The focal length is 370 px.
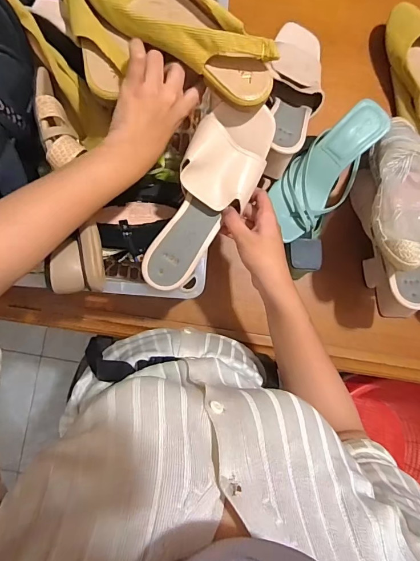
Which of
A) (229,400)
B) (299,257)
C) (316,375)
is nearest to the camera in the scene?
(229,400)

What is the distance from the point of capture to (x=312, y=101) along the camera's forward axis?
1.710 ft

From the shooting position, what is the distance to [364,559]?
0.695 feet

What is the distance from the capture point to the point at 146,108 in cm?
35.7

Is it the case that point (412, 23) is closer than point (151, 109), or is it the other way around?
point (151, 109)

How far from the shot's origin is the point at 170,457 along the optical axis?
0.773ft

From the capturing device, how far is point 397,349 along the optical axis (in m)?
0.604

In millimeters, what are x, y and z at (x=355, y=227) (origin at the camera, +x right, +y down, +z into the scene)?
(237, -87, 597)

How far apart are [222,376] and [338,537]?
0.558 feet

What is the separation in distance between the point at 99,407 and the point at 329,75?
2.178 ft

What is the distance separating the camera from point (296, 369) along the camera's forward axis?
1.372 feet

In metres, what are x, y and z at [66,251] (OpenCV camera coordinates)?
(-0.155, -0.031, 0.396)

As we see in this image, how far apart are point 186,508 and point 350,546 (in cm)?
9.9

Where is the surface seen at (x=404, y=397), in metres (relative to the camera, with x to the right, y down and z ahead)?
(0.485, 0.290, 0.911)

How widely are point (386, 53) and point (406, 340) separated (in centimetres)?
47.0

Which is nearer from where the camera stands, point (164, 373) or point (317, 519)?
point (317, 519)

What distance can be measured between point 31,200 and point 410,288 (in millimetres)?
454

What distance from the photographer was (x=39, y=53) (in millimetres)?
395

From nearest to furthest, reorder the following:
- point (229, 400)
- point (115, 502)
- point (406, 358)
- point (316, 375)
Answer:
point (115, 502) → point (229, 400) → point (316, 375) → point (406, 358)

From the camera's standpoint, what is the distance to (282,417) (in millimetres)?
279

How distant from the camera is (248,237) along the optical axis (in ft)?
1.340

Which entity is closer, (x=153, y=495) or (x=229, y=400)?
(x=153, y=495)

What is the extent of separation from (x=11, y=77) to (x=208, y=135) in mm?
213
